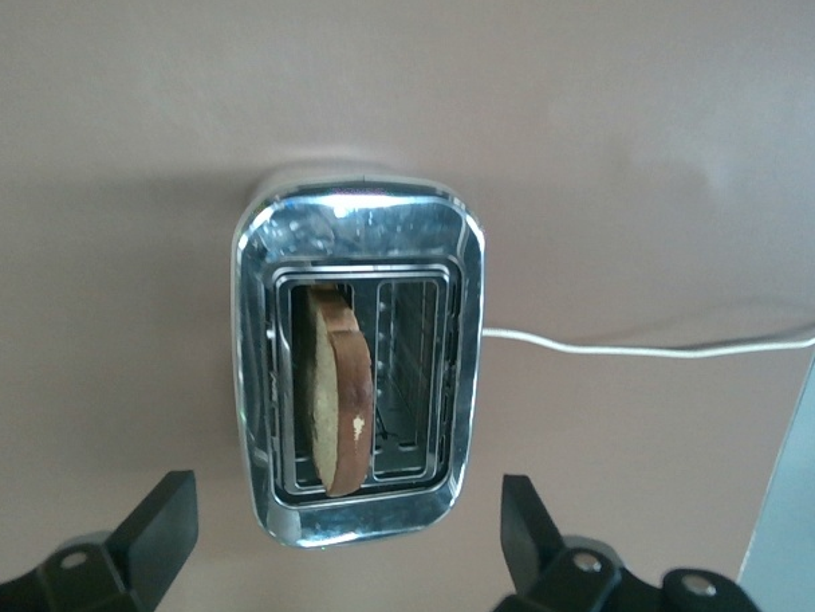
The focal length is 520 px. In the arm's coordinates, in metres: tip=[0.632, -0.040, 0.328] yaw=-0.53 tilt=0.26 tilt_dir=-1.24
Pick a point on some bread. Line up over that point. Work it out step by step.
Bread: pixel (345, 423)
Where the gripper would land: (320, 341)
Offset right in the picture ≈ 0.009 m
Offset up in the picture ≈ -0.034 m
Picture right, in the arm's axes = (cos(yaw), sin(yaw)) = (cos(-0.53), sin(-0.53)) = (0.863, -0.506)
Picture up, in the arm's axes = (-sin(yaw), cos(yaw)) = (0.506, 0.863)
Move = offset right * picture right + offset up * picture up = 0.009 * (0.863, -0.506) + (-0.034) * (0.506, 0.863) = (-0.009, -0.034) m
Target = tip + move = (0.632, -0.040) + (-0.009, -0.034) = (0.623, -0.074) m
Length of the move = sqrt((-0.009)^2 + (-0.034)^2) = 0.035 m
Lined up before the move (within 0.02 m)? 0.035 >= 0.02, so no
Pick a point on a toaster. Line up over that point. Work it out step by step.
Toaster: pixel (255, 377)
Where the gripper would land: (320, 341)
Offset right in the picture ≈ -0.038 m
Offset up in the picture ≈ -0.028 m
Picture right, in the arm's axes = (cos(yaw), sin(yaw)) = (cos(-0.53), sin(-0.53)) = (0.863, -0.506)
Picture up, in the arm's axes = (-sin(yaw), cos(yaw)) = (0.506, 0.863)
Move = offset right * picture right + offset up * picture up = -0.038 * (0.863, -0.506) + (-0.028) * (0.506, 0.863) = (-0.047, -0.005) m
Target = tip + move = (0.632, -0.040) + (-0.047, -0.005) = (0.585, -0.045) m
Length of the move = sqrt((-0.047)^2 + (-0.005)^2) = 0.047 m
Lined up before the move (within 0.02 m)? 0.047 >= 0.02, so no
